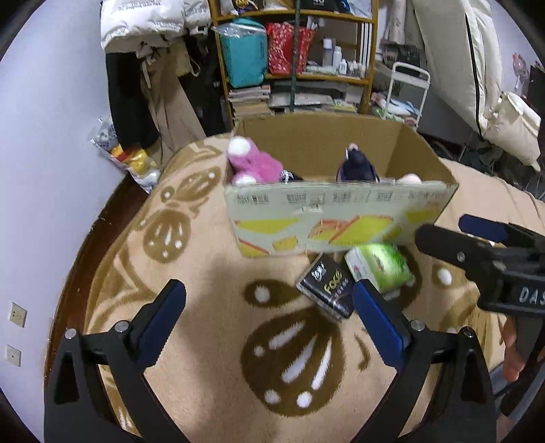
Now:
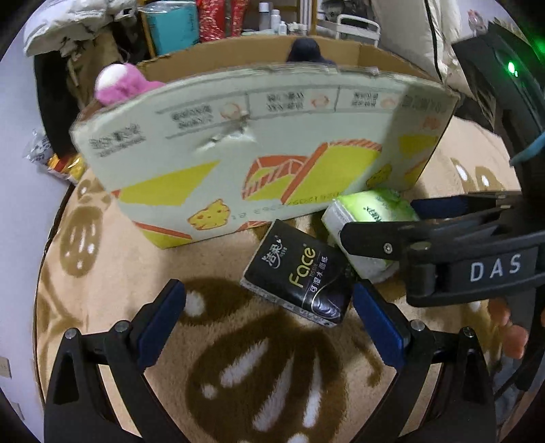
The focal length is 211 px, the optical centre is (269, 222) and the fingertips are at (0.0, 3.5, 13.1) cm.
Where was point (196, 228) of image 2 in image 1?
[274, 249]
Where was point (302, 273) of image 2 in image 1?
[332, 285]
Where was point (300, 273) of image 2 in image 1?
[330, 285]
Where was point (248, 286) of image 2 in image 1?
[300, 288]
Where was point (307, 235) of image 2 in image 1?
[338, 265]
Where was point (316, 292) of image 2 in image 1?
[337, 298]
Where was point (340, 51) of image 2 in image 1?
[386, 127]
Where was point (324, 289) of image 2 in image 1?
[342, 297]
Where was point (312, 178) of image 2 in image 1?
[348, 232]
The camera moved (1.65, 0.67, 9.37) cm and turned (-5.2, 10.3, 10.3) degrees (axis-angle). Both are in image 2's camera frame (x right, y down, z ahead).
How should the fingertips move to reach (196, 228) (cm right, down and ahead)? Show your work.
Same point in image 1: (274, 249)
Lens distortion: too large to triangulate
Depth by eye ≈ 13.3 cm
Right of the camera ≈ -4.9 cm
Down from the camera ≈ 0.4 cm
From the fingertips = (right, down, depth) - fingertips = (-4.9, 0.4, 13.3) - (0.0, 3.5, 13.1) = (-4.9, -3.1, 0.2) cm
If I closed now, would that point be between the fingertips? no
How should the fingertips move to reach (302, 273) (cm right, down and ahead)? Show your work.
Same point in image 1: (332, 285)
Lens distortion: too large to triangulate
Depth by eye ≈ 11.5 cm
Right of the camera ≈ 1.9 cm
Down from the camera ≈ 2.9 cm
From the fingertips = (right, down, depth) - fingertips = (1.9, 2.9, 11.5) - (0.0, 3.5, 13.1) = (1.9, -0.6, -1.6) cm
If I closed now, would that point be between the fingertips? maybe
